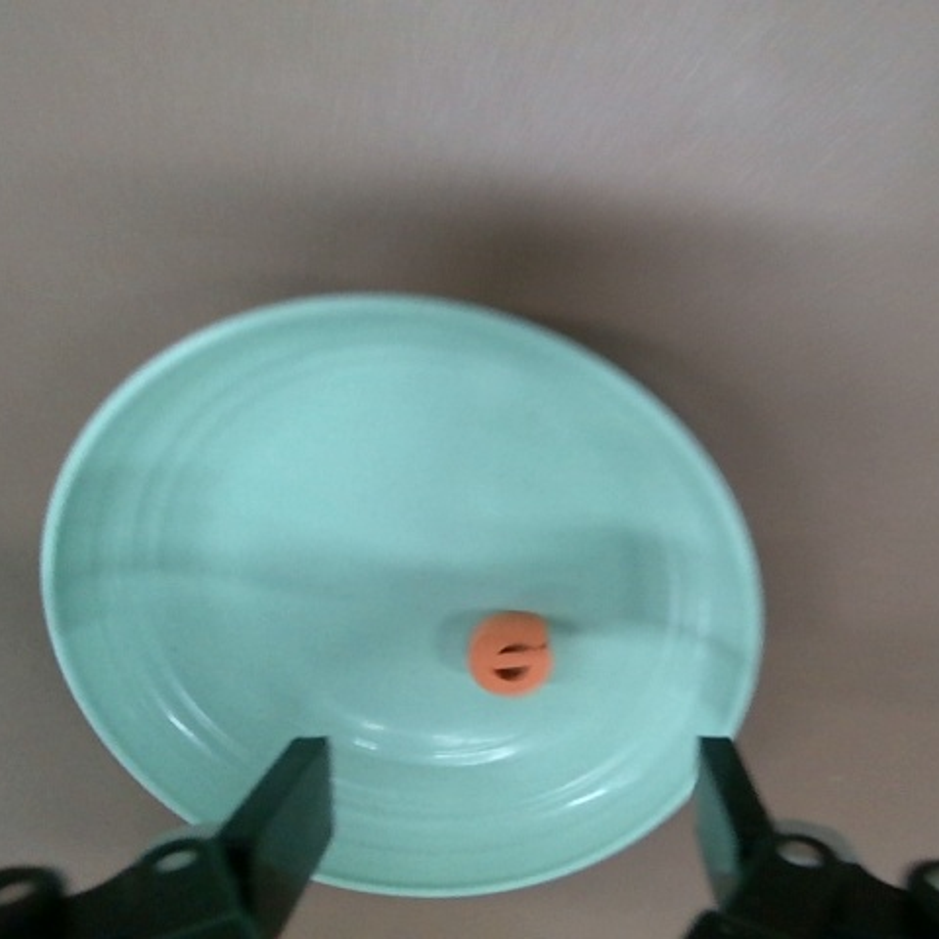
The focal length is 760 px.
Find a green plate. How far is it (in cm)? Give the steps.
Pixel: (223, 529)
Edge pixels: (44, 597), (761, 597)
Size in pixels = 761 − 44 = 717 px
True size ≈ 19.1 cm
Depth = focal length × true size ÷ size in pixels = 760 × 19.1 ÷ 717 = 20.2 cm
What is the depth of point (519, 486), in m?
0.210
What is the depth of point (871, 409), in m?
0.207
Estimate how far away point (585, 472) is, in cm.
20.8
